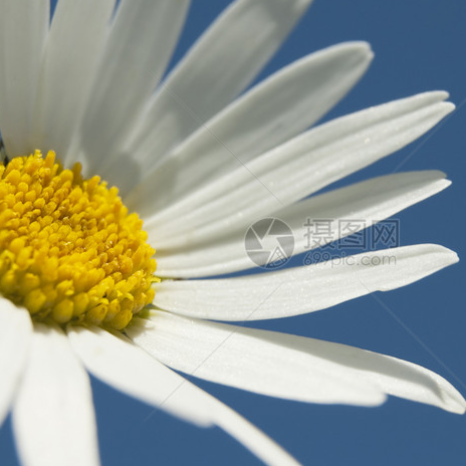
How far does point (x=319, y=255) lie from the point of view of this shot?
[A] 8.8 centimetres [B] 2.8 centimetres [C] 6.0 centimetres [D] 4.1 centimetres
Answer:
[A]
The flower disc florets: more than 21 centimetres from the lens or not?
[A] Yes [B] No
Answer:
[B]
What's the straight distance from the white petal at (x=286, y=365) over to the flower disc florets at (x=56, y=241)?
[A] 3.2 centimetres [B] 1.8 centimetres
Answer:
[B]
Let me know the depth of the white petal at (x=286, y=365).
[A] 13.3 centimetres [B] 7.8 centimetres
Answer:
[B]
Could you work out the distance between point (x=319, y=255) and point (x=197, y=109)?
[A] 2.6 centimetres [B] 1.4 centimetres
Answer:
[B]
